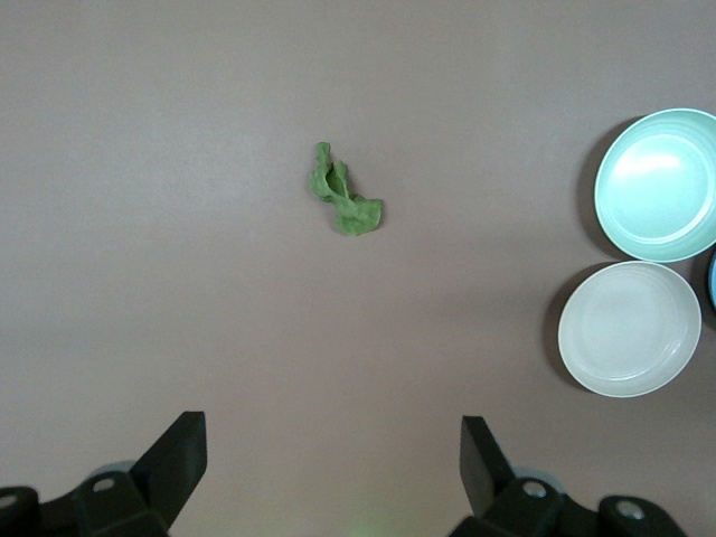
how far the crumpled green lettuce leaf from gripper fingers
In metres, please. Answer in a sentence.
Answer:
The straight-line distance between the gripper tips and the crumpled green lettuce leaf is 0.41 m.
